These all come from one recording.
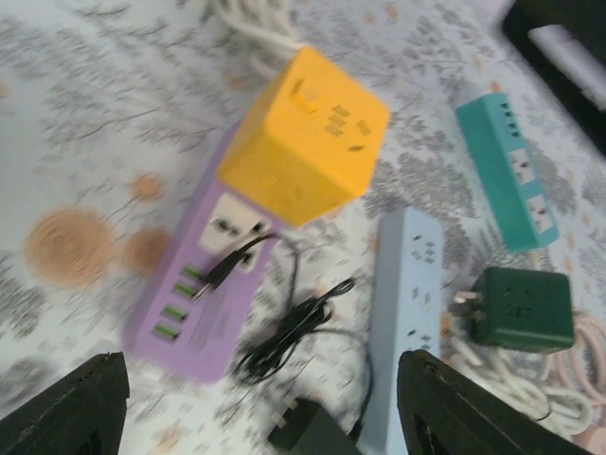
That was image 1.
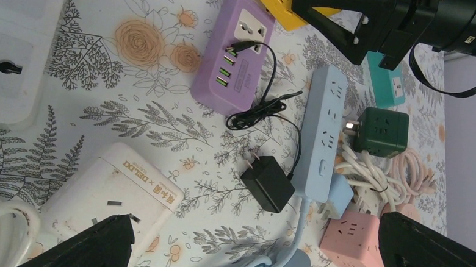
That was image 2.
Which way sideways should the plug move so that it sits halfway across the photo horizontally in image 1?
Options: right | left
left
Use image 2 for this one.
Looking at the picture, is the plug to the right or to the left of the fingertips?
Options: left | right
right
